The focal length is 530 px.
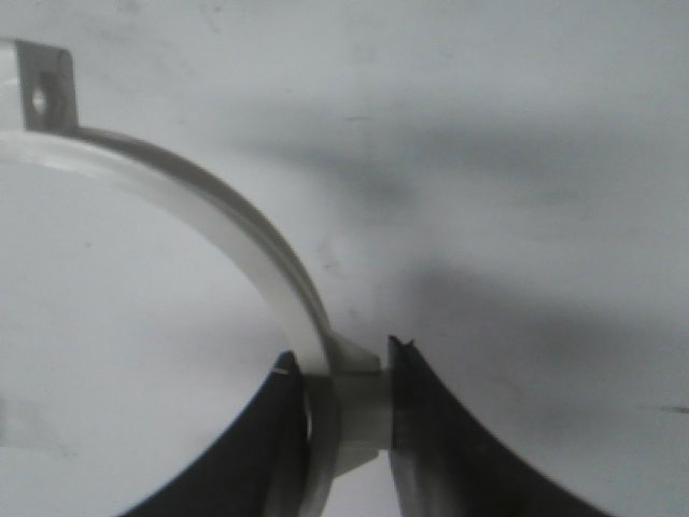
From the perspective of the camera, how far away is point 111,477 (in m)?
0.217

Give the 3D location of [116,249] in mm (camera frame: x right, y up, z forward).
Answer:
(-86, -1, 205)

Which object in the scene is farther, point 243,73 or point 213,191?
point 243,73

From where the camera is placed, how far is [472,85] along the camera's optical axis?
195mm

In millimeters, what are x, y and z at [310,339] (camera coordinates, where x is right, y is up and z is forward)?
(-6, -18, 104)

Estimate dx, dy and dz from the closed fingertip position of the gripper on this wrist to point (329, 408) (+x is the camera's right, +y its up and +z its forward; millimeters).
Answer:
(-5, -1, -8)

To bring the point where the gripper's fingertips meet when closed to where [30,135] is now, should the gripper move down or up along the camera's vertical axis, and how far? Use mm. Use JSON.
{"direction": "up", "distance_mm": 51}

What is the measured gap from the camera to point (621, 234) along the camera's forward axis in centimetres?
20.0

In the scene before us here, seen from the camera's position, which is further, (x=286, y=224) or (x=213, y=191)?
(x=286, y=224)

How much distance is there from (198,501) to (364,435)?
0.051 m

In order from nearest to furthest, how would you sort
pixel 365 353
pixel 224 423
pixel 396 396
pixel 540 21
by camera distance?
pixel 396 396 < pixel 365 353 < pixel 540 21 < pixel 224 423

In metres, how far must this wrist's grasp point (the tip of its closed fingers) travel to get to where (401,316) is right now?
0.092

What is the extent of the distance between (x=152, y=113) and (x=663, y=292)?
20.4 cm

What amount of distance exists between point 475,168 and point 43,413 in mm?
195

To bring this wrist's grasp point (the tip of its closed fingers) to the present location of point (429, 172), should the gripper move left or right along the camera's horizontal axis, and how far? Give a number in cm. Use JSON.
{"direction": "right", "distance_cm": 3.0}

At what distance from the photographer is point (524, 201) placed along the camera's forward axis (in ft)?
0.656

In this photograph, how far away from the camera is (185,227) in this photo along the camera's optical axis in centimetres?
20.4

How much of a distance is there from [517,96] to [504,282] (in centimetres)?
6.9

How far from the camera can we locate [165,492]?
0.219ft

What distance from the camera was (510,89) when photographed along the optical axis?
0.641 feet

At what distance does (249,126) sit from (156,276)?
0.068 meters

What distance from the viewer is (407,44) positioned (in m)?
0.194

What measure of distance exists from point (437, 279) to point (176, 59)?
0.128 m

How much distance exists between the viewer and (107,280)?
0.207 meters

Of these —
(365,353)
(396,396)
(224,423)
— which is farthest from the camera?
(224,423)

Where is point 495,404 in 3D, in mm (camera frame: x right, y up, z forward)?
(61, -62, 210)

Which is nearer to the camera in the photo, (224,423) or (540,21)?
(540,21)
